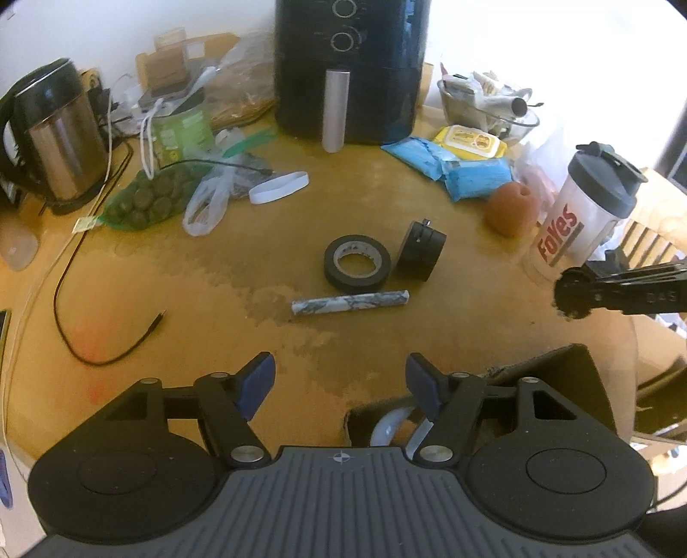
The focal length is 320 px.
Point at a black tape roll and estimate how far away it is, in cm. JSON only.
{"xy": [342, 247], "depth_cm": 35.9}
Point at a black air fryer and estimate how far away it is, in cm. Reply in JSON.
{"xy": [349, 59], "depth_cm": 38.1}
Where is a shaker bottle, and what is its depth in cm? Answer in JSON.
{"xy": [597, 194], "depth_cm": 23.4}
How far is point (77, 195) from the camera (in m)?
0.399
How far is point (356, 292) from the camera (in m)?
0.334
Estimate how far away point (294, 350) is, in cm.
30.1
